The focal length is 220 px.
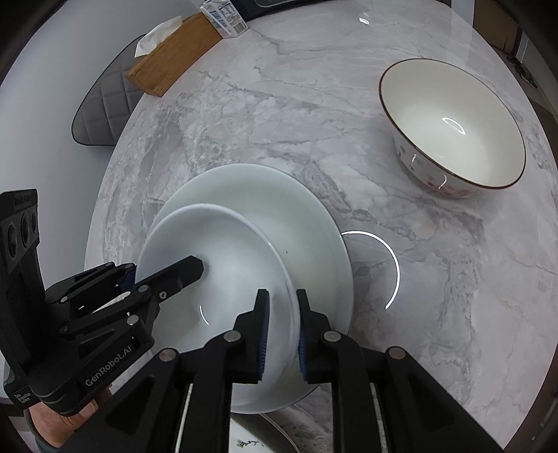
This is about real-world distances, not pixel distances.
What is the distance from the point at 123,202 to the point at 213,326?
0.910 ft

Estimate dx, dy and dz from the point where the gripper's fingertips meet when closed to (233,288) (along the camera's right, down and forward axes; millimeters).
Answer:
(-34, -3, 19)

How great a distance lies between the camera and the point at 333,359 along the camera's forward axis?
0.224 feet

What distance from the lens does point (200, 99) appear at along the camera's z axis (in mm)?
257

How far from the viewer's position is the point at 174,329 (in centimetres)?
14.1

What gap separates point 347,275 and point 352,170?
0.342 ft

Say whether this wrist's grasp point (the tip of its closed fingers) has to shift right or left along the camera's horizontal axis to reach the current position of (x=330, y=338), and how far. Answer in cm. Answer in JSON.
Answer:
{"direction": "right", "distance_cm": 1.9}

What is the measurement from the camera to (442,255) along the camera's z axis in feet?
0.415

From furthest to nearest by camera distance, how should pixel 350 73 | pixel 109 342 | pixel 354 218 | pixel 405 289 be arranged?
pixel 350 73 > pixel 354 218 > pixel 405 289 > pixel 109 342

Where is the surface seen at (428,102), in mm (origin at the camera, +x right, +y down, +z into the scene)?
(126, -118, 119)

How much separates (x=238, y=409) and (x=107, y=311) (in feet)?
0.306

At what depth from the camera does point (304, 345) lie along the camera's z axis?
76 millimetres

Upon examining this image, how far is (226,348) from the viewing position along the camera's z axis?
0.228 ft

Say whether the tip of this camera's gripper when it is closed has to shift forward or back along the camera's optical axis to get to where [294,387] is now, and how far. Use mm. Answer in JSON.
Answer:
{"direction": "back", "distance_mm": 38}

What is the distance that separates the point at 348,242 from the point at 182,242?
4.71 inches

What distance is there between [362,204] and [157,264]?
0.158m

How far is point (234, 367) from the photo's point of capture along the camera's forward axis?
2.58 inches

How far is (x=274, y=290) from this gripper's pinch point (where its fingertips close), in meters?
0.008

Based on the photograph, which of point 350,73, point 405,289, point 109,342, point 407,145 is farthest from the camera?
point 350,73

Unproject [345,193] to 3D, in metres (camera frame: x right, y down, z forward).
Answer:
(0.052, -0.038, 0.161)

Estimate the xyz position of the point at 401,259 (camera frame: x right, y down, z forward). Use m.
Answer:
(0.089, 0.013, 0.138)

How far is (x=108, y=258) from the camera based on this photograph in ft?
0.909

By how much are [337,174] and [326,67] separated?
15.8 centimetres

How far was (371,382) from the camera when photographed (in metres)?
0.063

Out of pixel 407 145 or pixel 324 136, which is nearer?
pixel 407 145

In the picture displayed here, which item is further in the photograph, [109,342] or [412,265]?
[412,265]

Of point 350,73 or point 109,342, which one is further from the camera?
point 350,73
